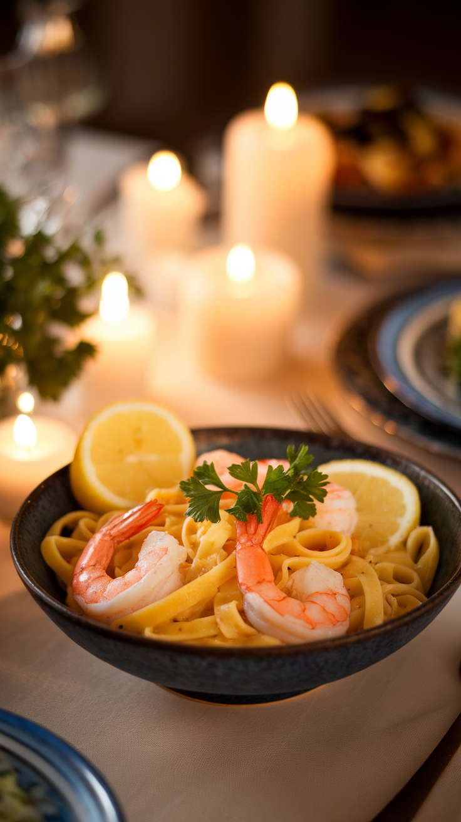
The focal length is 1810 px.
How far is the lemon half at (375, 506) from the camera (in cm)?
88.4
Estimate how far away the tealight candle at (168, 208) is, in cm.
114.9
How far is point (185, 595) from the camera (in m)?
0.852
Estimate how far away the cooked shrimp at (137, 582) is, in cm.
83.6
